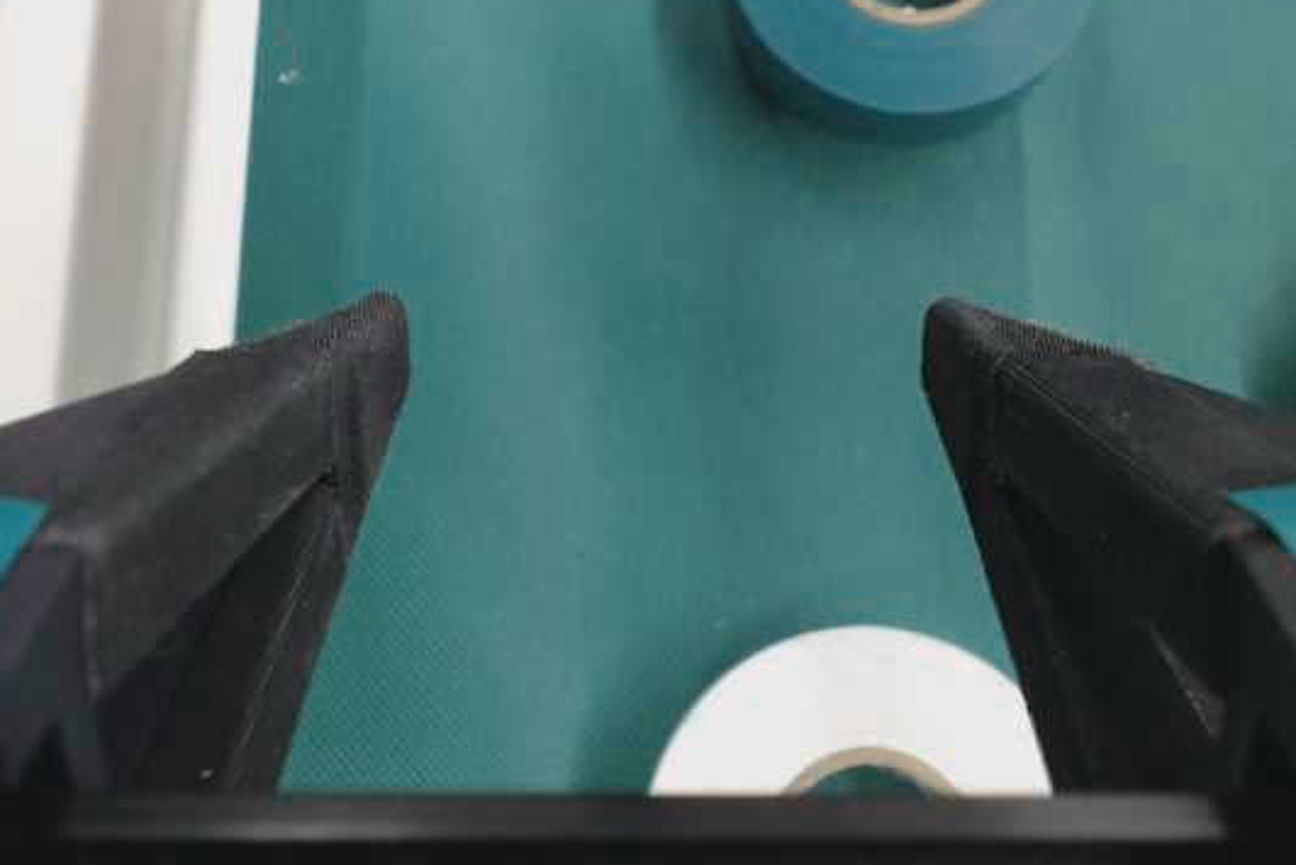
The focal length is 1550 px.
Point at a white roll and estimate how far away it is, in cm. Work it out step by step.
Position in the image: (856, 695)
Opposite edges: (850, 627), (850, 766)
Size in pixels = 766 - 627 = 139 px
Actual size ≈ 2.3 cm
Distance = focal length · actual size / size in pixels = 1550 · 2.3 / 139 = 25.6 cm
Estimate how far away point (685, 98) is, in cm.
30.5
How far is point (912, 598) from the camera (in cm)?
28.2
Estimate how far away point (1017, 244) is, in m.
0.30
